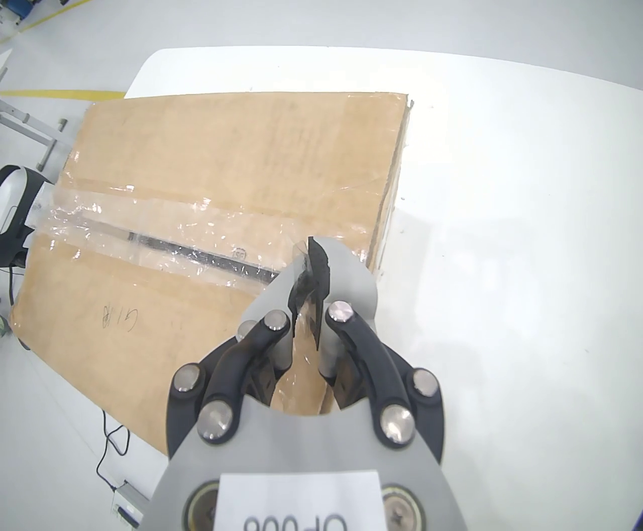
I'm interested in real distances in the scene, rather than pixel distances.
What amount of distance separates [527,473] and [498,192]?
0.278 m

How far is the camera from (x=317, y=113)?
15.1cm

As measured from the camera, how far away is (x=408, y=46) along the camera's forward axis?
3.386 feet

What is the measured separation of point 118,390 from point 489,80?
48.4 centimetres

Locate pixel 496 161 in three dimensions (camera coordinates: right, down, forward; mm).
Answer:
(204, -105, 256)

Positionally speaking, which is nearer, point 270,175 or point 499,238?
point 270,175

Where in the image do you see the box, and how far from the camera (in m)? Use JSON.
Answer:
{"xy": [226, 166], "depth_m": 0.167}

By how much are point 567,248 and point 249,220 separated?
0.989 ft

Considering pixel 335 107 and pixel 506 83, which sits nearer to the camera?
pixel 335 107

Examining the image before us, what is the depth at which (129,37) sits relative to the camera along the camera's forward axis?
178.8cm

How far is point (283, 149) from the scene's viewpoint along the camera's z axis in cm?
15.5

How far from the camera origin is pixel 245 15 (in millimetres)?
1401

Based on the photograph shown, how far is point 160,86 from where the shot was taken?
490mm

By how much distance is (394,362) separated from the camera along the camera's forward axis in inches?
2.94

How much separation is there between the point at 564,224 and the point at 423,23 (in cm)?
135.5

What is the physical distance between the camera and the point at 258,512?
0.133 feet

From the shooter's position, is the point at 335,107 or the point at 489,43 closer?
the point at 335,107

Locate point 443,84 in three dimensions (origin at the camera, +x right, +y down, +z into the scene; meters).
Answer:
(0.166, -0.220, 0.292)
